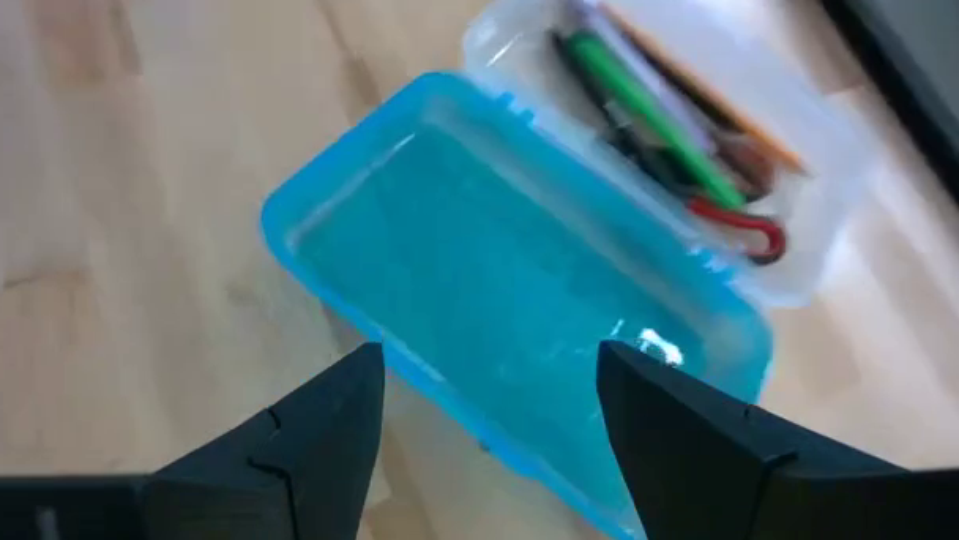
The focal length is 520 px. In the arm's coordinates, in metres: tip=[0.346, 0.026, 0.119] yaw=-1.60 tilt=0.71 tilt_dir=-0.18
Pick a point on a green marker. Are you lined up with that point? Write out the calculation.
Green marker: at (623, 86)
Going straight down, the gripper lands at: (441, 421)
Error right in the image: about 0.099 m
Error up in the image: about 0.183 m
Image right, in the arm's axes = (cos(yaw), sin(yaw)) = (cos(-1.60), sin(-1.60)) = (-0.029, -1.000)
Image up, in the arm's axes = (-sin(yaw), cos(yaw)) = (1.000, -0.029)
Move = error right * image right + error up * image up = 0.099 * (-0.029, -1.000) + 0.183 * (1.000, -0.029) = (0.180, -0.104) m
Goal = tip + move = (0.346, 0.026) + (0.180, -0.104) = (0.526, -0.078) m
Distance to move = sqrt(0.180^2 + (-0.104)^2) = 0.208 m
Lined up (within 0.02 m)? 0.208 >= 0.02, so no
